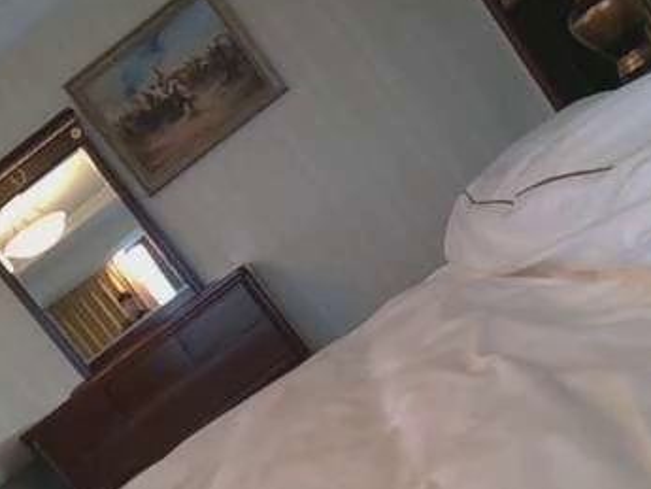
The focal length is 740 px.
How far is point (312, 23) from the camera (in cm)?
328.3
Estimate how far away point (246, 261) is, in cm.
340.8
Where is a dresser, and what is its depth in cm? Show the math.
Pixel: (225, 342)
Endpoints: (49, 465), (276, 309)
Apparent size = sqrt((276 - 49)**2 + (465 - 309)**2) = 275 px
Real size ~ 112.9 cm
Depth = focal length * real size / apparent size = 740 * 112.9 / 275 = 303.8 cm
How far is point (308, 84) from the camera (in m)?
3.319
